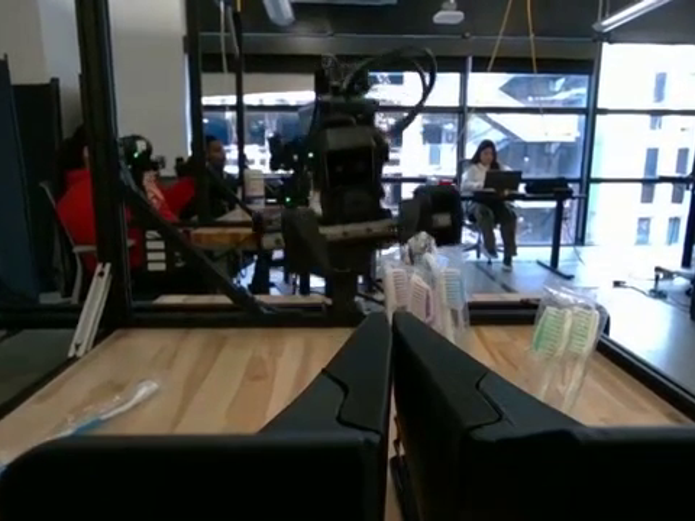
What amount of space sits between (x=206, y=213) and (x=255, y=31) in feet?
10.180

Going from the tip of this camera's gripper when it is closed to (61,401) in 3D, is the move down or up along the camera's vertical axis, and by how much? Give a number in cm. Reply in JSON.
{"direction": "down", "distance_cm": 14.1}

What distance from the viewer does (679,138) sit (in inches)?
181.72

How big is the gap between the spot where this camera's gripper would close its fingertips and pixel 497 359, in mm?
584

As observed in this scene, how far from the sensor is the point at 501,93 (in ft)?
15.285

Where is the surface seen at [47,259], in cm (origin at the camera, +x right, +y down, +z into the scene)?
(-219.3, -0.5, 344.9)

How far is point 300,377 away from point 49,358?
0.355 metres

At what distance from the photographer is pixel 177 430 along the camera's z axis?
473 mm

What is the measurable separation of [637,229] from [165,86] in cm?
467.9

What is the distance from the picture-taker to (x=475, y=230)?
14.642 ft

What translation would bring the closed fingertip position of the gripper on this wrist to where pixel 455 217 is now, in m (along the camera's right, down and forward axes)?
(0.082, -0.055, 0.300)

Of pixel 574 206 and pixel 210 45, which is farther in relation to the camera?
pixel 574 206

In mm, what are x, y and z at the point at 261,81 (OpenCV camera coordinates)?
(-820, -1706, 4487)

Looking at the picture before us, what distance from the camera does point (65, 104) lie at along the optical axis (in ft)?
11.359

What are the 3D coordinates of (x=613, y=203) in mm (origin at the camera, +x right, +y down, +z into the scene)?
(2735, -589, 4784)

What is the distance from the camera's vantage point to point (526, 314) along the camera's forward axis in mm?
775

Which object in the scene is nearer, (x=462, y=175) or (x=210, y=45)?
(x=210, y=45)

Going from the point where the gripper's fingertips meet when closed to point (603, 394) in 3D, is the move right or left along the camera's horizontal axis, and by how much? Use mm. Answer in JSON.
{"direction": "right", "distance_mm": 286}

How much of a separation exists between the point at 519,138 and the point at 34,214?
14.154ft

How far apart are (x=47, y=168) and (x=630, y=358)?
3.803 meters

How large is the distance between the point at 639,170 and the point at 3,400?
17.994 ft

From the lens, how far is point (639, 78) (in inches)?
179.08

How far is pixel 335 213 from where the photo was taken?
42.5 cm

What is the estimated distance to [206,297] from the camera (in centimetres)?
89.5

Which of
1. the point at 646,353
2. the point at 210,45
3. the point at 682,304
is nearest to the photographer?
the point at 646,353

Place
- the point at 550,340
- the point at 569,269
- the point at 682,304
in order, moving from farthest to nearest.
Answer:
1. the point at 569,269
2. the point at 682,304
3. the point at 550,340

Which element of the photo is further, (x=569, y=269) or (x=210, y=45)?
(x=569, y=269)
